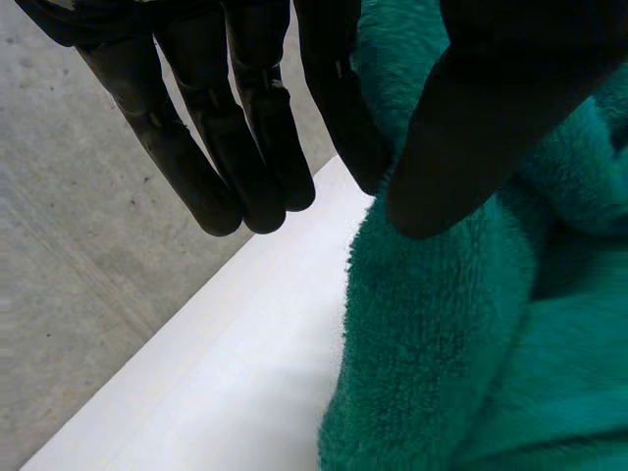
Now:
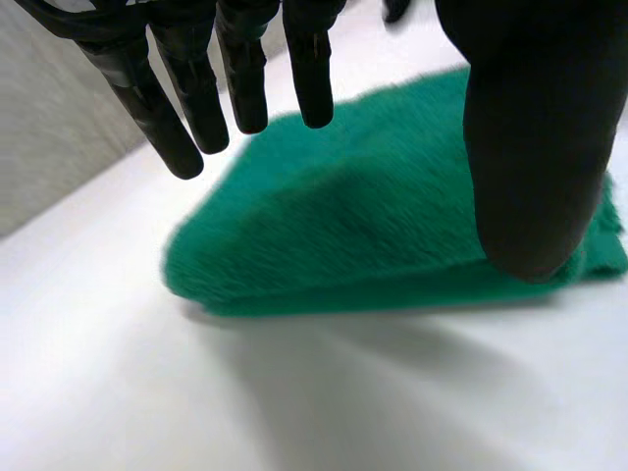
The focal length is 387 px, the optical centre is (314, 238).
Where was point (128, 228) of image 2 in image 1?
[194, 427]
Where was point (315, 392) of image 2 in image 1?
out of view
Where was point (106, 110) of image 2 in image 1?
[127, 290]
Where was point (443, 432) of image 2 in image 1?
out of view
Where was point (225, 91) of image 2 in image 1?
[245, 245]
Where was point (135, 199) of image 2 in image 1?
[188, 385]
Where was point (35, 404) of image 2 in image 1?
out of view
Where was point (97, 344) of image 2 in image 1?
out of view
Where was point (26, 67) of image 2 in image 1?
[43, 263]
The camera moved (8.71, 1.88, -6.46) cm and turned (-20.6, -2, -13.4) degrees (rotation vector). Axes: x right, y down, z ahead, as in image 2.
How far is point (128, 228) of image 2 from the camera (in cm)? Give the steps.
Same point in image 1: (194, 427)
Lens distortion: small
Without the rotation = (194, 427) rotated by (20.6, 2, 13.4) degrees = (197, 248)
Shift in x = 197 - 128 = 69 px
Pixels from centre = 197 - 314 = -117 px
Depth = (focal length * move right - pixels from centre * move ahead) / shift = (387 * 8.71 - (-117) * (-6.46)) / 69 = (3370.77 - 755.82) / 69 = 2614.95 / 69 = 37.9 cm
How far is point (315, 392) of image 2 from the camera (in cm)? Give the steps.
Same point in image 1: out of view, so can't triangulate
Estimated depth ~ 17.3 cm
